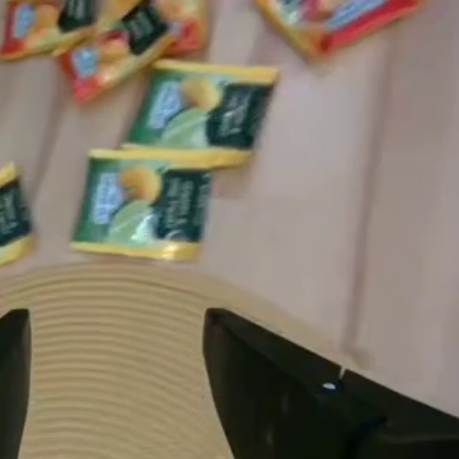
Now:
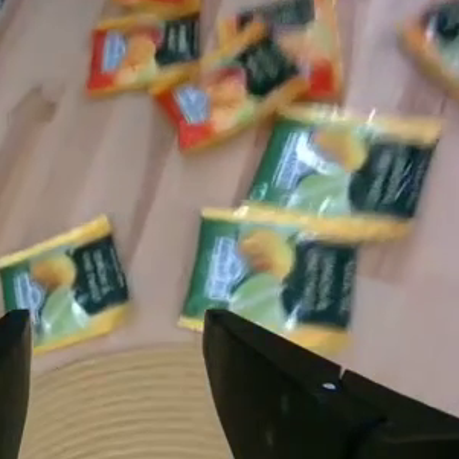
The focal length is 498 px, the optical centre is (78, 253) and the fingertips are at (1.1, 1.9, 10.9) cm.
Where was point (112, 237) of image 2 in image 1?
[18, 180]
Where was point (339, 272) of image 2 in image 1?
[194, 194]
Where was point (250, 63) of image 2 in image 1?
[132, 24]
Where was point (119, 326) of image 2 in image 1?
[23, 253]
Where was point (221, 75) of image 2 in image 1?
[108, 36]
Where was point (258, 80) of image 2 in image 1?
[138, 38]
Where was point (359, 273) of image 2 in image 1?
[210, 194]
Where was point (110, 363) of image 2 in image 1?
[17, 285]
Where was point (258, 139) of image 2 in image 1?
[137, 89]
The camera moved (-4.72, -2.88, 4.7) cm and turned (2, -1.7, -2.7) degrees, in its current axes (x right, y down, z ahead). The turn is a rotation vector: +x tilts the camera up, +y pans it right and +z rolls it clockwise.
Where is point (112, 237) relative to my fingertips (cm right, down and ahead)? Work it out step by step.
Same point in image 1: (18, 180)
Lens distortion: small
Corrected for the turn = (18, 180) rotated by (-2, 1.7, 2.7) degrees = (36, 195)
Shift in x = 36 - 112 = -76 px
Pixels from centre = 36 - 78 = -42 px
Depth = (focal length * move right - pixels from centre * move ahead) / shift = (498 * (-4.72) - (-42) * 4.7) / (-76) = (-2350.56 - (-197.4)) / (-76) = -2153.16 / (-76) = 28.3 cm
Right of the camera = (x - centre x) * depth / focal length = (112 - 78) * 28.3 / 498 = 1.9 cm
Down from the camera = (y - centre y) * depth / focal length = (237 - 253) * 28.3 / 498 = -0.9 cm
From the fingertips = (right, down, depth) - fingertips = (1.9, -0.9, 28.3) - (1.1, 1.9, 10.9) = (0.8, -2.8, 17.4) cm
Between the fingers? no
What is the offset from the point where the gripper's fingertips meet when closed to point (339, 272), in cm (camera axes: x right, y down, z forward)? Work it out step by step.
Same point in image 1: (194, 194)
Lens distortion: small
Corrected for the turn = (194, 194) rotated by (-2, 1.7, 2.7) degrees = (212, 217)
Shift in x = 212 - 339 = -127 px
Pixels from centre = 212 - 78 = 134 px
Depth = (focal length * move right - pixels from centre * move ahead) / shift = (498 * (-4.72) - 134 * 4.7) / (-127) = (-2350.56 - 629.8) / (-127) = -2980.36 / (-127) = 23.5 cm
Right of the camera = (x - centre x) * depth / focal length = (339 - 78) * 23.5 / 498 = 12.3 cm
Down from the camera = (y - centre y) * depth / focal length = (272 - 253) * 23.5 / 498 = 0.9 cm
From the fingertips = (right, down, depth) - fingertips = (12.3, 0.9, 23.5) - (1.1, 1.9, 10.9) = (11.2, -1.0, 12.6) cm
Between the fingers? no
